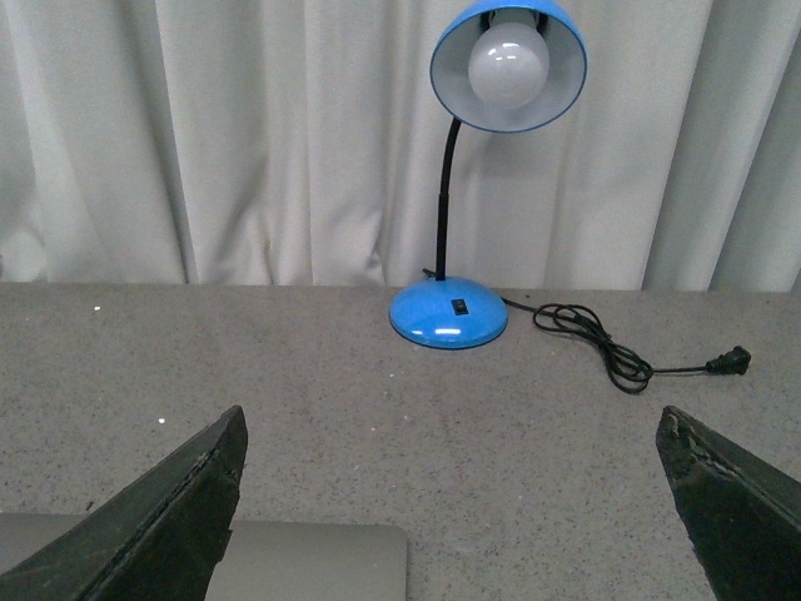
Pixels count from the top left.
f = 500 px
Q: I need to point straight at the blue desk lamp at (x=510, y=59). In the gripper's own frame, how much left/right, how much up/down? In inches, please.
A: 2.7 inches right / 1.8 inches up
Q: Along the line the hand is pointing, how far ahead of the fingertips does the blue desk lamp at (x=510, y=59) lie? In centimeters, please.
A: 32.4 centimeters
